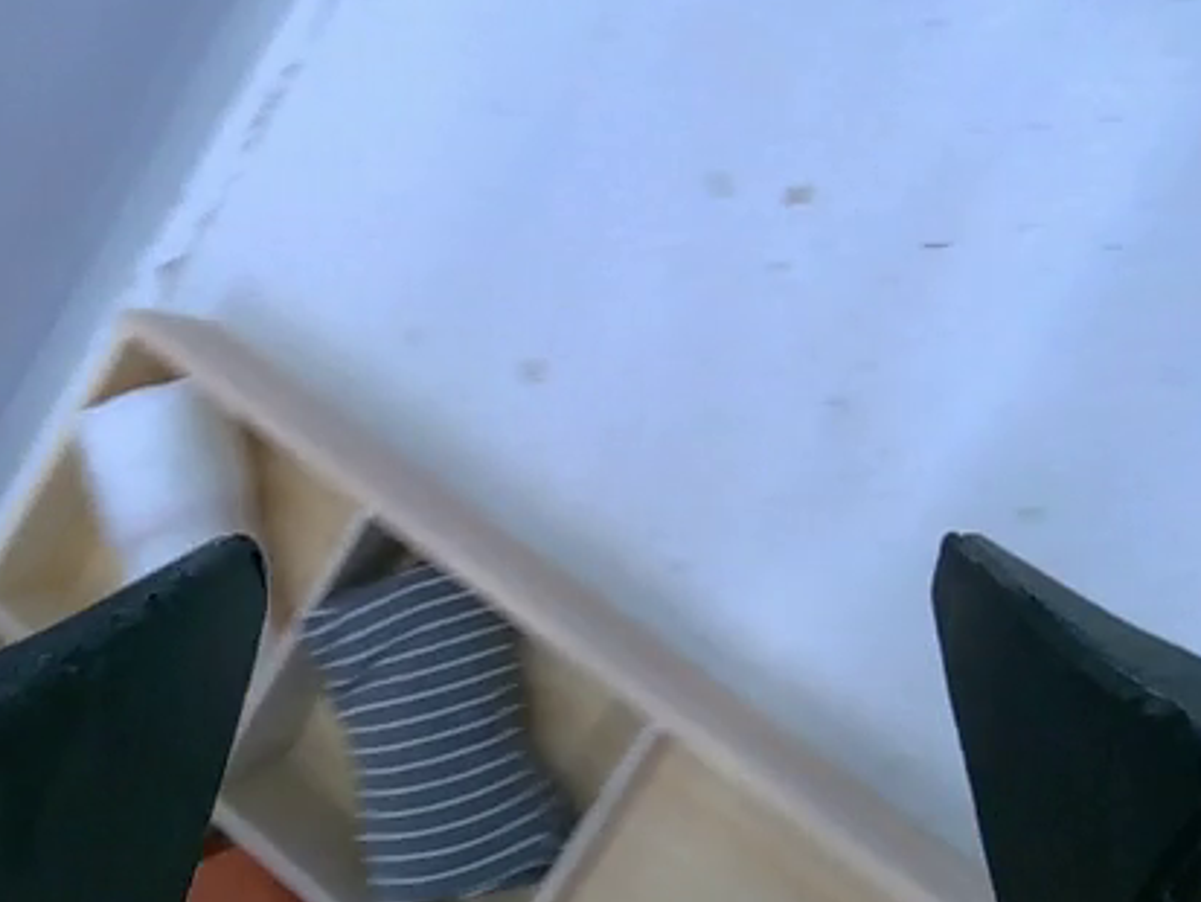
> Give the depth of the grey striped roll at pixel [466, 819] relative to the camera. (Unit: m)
0.336
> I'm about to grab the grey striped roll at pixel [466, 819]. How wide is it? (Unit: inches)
2.1
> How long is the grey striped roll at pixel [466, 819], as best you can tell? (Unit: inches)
3.8
